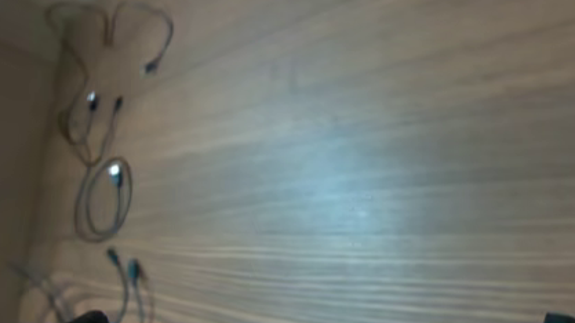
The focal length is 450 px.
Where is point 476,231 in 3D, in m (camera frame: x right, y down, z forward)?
(0.169, 0.062, 0.383)

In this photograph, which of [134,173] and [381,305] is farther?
[134,173]

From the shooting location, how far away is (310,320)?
47.4cm

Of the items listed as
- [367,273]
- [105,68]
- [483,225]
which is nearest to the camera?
[483,225]

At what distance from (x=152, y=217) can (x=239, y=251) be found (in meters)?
0.194

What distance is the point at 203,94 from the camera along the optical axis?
678 mm

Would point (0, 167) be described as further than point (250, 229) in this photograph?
Yes

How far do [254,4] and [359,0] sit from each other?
18.2 centimetres

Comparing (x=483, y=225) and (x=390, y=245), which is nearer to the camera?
(x=483, y=225)

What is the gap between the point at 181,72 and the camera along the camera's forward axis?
0.726m

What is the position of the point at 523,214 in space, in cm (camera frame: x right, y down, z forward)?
(20.1, 4.5, 36.1)

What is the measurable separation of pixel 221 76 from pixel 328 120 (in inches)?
8.44

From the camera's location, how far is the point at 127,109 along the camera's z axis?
801mm

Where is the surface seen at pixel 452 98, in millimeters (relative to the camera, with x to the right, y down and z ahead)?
(162, -61, 425)

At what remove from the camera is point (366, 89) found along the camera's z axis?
19.41 inches

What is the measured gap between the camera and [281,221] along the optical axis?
0.528 m

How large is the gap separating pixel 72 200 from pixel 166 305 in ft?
1.122

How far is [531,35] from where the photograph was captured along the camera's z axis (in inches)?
15.29

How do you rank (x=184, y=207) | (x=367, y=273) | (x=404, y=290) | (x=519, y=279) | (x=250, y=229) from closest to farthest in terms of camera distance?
(x=519, y=279) → (x=404, y=290) → (x=367, y=273) → (x=250, y=229) → (x=184, y=207)

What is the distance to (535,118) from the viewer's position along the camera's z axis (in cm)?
37.1

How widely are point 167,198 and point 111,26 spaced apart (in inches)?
16.64

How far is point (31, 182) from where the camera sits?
37.53 inches

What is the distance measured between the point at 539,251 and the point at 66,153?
85.0 cm
